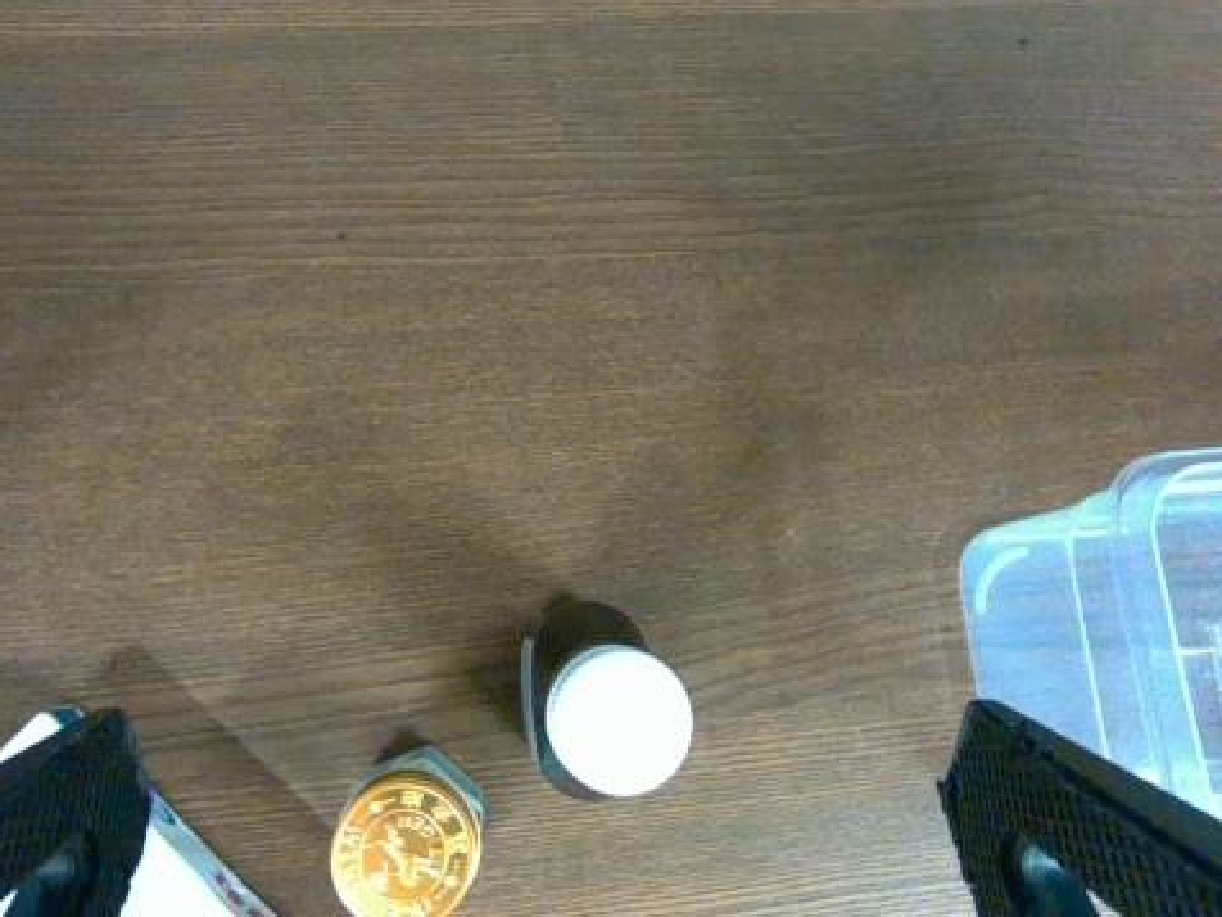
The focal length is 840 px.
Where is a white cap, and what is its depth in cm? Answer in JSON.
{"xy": [617, 699], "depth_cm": 17.5}
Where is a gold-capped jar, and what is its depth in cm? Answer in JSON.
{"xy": [406, 843], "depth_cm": 22.0}
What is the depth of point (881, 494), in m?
0.305
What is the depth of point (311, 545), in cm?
28.6
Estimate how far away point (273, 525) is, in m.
0.287
